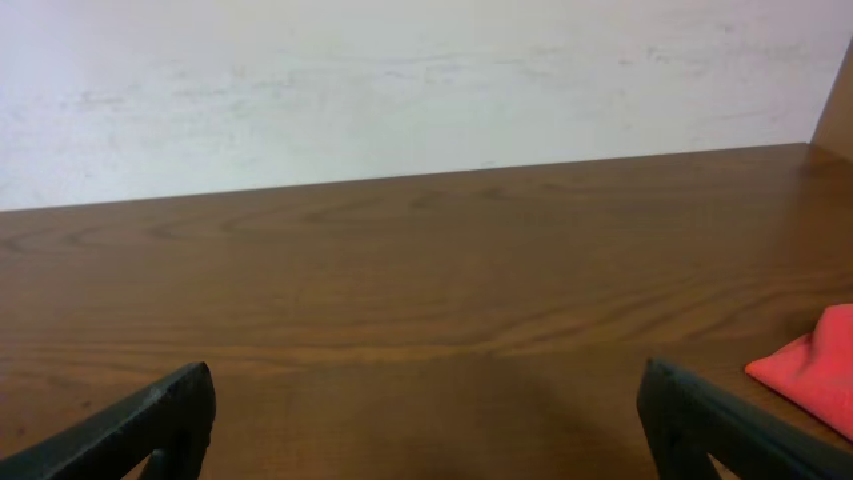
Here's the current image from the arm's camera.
Q1. How far ahead along the tool axis is the cloth at x=807, y=371 from the TCP (centimetres)? Return JSON.
A1. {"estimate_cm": 13.5}

Q2. Say whether the arm needs to shift left or right to align with the cloth at x=807, y=371. Return JSON.
A2. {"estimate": "right"}

